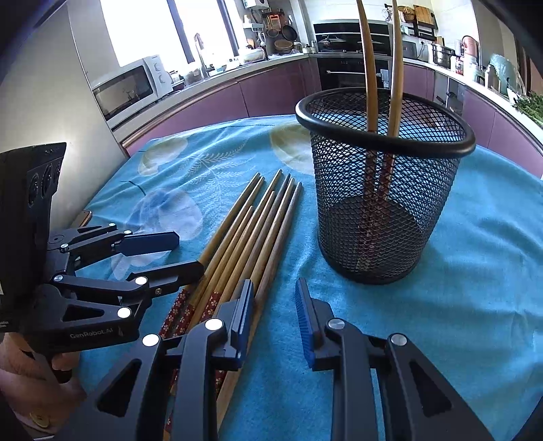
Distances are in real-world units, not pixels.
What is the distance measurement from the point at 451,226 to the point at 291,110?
5.887 feet

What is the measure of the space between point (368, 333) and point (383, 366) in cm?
4.4

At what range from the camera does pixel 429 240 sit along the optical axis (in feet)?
0.418

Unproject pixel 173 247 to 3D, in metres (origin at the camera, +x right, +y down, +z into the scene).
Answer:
(-0.090, 0.011, 0.176)

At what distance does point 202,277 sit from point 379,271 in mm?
122

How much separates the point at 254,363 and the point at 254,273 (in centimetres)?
6.0

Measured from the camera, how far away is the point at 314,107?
0.307ft

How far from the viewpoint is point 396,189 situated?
6.9cm

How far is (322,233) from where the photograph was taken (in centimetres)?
13.2

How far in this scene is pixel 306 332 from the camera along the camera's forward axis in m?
0.079

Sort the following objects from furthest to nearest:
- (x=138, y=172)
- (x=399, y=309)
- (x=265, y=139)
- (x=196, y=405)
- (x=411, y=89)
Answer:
(x=411, y=89) > (x=138, y=172) > (x=265, y=139) > (x=399, y=309) > (x=196, y=405)

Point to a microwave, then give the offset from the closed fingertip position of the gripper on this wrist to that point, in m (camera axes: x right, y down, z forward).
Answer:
[128, 88], offset (-0.616, -0.662, 0.434)

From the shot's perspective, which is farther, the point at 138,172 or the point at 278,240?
the point at 138,172

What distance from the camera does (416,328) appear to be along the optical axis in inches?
3.68

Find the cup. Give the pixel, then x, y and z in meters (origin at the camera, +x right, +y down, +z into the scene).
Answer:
(384, 217), at (0.050, -0.008, 0.084)

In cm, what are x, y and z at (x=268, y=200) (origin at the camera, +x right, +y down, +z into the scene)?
(-0.3, -3.1, 18.7)

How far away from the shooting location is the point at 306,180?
0.202 meters

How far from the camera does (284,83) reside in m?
1.366

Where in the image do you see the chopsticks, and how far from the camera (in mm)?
(250,231), 168 mm

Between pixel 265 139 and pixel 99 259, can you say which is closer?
pixel 99 259
